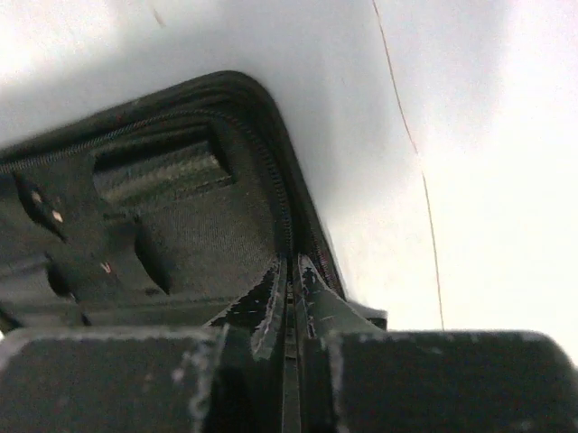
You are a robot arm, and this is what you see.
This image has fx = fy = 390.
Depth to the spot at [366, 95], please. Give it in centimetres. 11.9 cm
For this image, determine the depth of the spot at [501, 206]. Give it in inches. 4.9 in
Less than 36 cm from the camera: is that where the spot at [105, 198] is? yes
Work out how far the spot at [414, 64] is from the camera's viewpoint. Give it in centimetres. 11.1 cm
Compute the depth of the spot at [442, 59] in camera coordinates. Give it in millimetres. 109 mm
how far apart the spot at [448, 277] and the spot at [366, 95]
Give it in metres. 0.073 m
